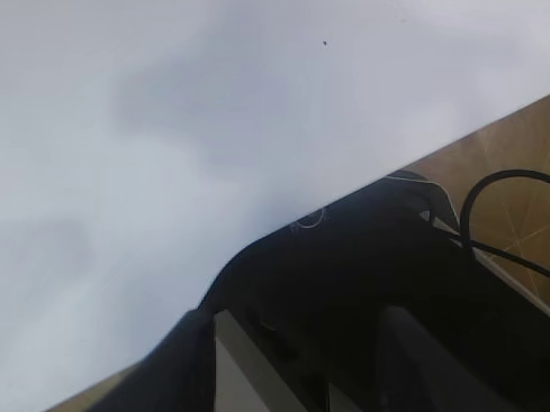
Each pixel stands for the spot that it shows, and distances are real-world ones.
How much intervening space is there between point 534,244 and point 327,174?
3.506 ft

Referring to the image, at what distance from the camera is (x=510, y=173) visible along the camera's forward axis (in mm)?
1148

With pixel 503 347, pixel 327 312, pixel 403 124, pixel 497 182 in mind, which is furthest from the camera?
pixel 497 182

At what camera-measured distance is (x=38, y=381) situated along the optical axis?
0.777ft

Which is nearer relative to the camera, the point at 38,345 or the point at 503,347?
the point at 38,345

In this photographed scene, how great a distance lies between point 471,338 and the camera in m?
0.51

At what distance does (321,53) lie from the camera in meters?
0.26

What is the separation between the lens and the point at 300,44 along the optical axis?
0.846ft

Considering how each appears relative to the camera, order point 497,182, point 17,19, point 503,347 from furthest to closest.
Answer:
point 497,182
point 503,347
point 17,19

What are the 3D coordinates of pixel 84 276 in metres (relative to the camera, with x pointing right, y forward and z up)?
(-0.081, 0.239, -0.030)

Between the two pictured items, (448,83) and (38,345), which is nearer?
(38,345)

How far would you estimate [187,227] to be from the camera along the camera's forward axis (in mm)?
249

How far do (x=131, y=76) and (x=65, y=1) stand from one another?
0.04 meters

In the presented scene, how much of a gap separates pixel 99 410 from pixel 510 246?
1205mm

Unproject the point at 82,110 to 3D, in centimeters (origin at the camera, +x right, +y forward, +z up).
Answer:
(-8.1, 23.7, 4.0)

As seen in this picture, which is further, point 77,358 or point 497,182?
point 497,182

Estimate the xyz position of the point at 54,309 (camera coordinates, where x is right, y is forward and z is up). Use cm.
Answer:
(-9.3, 23.7, -4.4)

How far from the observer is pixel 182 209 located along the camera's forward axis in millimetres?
248

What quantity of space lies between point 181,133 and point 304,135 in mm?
57

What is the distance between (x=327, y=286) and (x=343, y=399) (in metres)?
0.14

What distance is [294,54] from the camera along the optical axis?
0.844 feet

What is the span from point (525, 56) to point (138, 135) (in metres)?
0.20

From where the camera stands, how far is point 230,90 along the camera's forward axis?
25.1 centimetres
